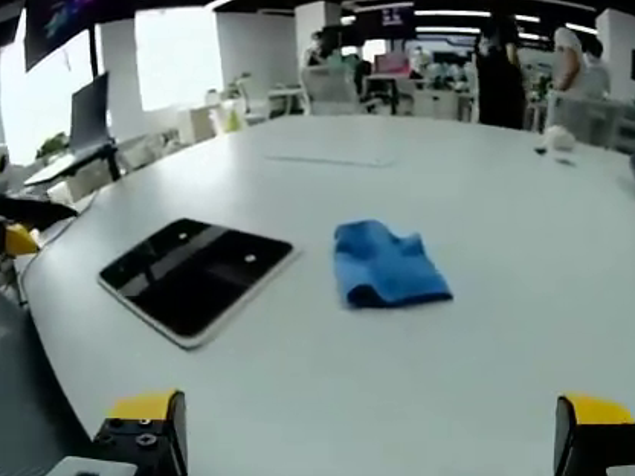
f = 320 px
### The blue cleaning cloth at (383, 270) width? Measure in inches. Answer in JSON.
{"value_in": 3.3}

